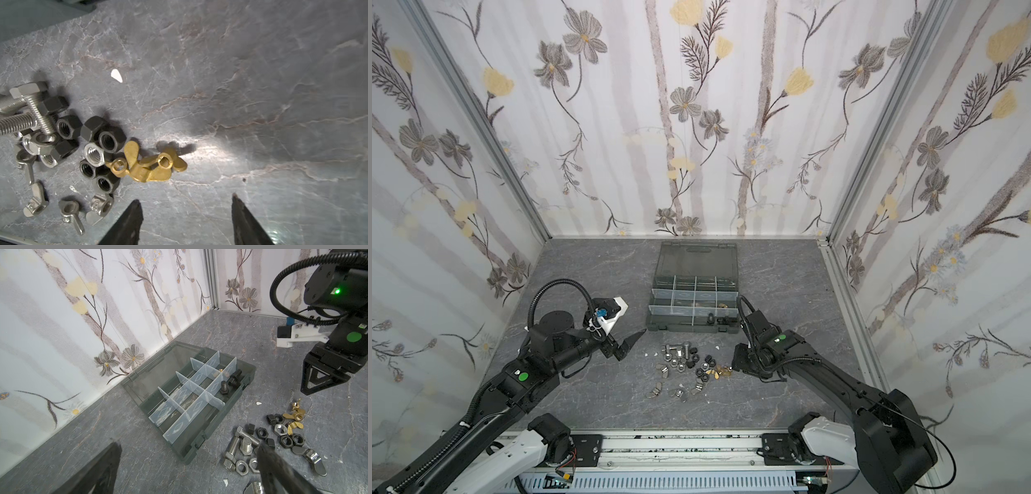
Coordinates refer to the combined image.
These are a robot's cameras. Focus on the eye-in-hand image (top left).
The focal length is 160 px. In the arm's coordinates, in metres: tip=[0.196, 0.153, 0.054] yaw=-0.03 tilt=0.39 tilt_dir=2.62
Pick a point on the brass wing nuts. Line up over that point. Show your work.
Brass wing nuts: pixel (146, 165)
Where the gripper would land: (202, 164)
Offset right in the picture ≈ -0.045 m
Offset up in the picture ≈ 0.000 m
Picture right, in the arm's axes = (cos(yaw), sin(yaw)) = (cos(-0.03), sin(-0.03)) = (1.000, -0.030)
Picture up, in the arm's axes = (-sin(yaw), cos(yaw)) = (0.030, 1.000)
Move = offset right × picture right + offset up × picture up = -0.045 × (1.000, -0.030) + 0.000 × (0.030, 1.000) = (-0.045, 0.001) m
New position = tip + move = (0.196, 0.153) + (-0.045, 0.001) = (0.151, 0.154) m
Length of the move = √((-0.045)² + 0.001²) = 0.045 m
Lined up already (within 0.02 m)? 0.045 ≥ 0.02, so no
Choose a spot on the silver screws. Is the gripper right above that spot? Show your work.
Silver screws: pixel (11, 125)
Where the gripper would land: (202, 164)
Offset right in the picture ≈ -0.182 m
Offset up in the picture ≈ 0.023 m
Picture right, in the arm's axes = (cos(yaw), sin(yaw)) = (cos(-0.03), sin(-0.03)) = (1.000, -0.030)
Picture up, in the arm's axes = (-sin(yaw), cos(yaw)) = (0.030, 1.000)
Move = offset right × picture right + offset up × picture up = -0.182 × (1.000, -0.030) + 0.023 × (0.030, 1.000) = (-0.181, 0.028) m
New position = tip + move = (0.196, 0.153) + (-0.181, 0.028) = (0.015, 0.181) m
Length of the move = √((-0.181)² + 0.028²) = 0.183 m
Lined up (within 0.02 m)? 0.183 ≥ 0.02, so no
